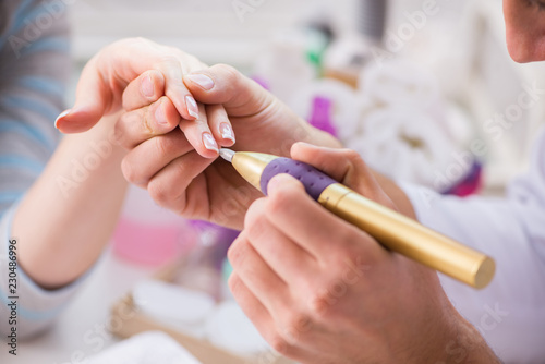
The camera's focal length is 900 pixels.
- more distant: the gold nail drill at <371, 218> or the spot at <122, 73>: the spot at <122, 73>
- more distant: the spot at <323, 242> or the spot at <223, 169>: the spot at <223, 169>
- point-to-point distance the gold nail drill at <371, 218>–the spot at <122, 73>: 23 cm
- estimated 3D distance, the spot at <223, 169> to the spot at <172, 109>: 9 cm
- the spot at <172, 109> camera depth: 55 cm
